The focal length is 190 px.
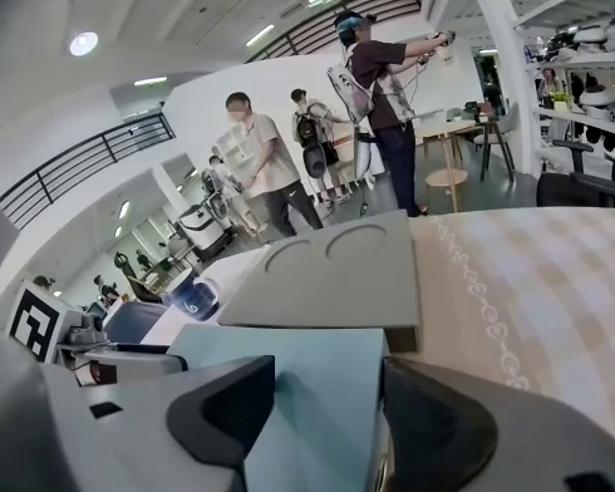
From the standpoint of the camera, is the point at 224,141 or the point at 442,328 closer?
the point at 442,328

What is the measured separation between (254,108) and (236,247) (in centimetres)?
250.0

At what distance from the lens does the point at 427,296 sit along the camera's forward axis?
0.567 ft

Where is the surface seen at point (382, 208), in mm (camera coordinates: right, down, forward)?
(832, -430, 2029)

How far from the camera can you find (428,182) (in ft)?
4.765

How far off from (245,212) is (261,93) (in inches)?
84.75

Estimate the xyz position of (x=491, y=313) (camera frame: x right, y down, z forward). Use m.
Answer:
(0.167, 0.058, 0.120)

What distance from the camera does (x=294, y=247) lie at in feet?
0.976

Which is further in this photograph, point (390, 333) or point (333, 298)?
point (333, 298)

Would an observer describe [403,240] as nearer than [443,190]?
Yes

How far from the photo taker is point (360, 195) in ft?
8.873

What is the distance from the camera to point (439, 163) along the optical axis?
2421 mm

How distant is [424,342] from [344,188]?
3.088 meters

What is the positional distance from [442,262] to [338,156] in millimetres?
2795

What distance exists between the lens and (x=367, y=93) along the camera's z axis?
3.424 feet

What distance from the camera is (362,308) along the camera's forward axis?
14.0cm

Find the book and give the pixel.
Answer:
(315, 382)

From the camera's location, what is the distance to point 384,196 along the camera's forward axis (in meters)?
2.299
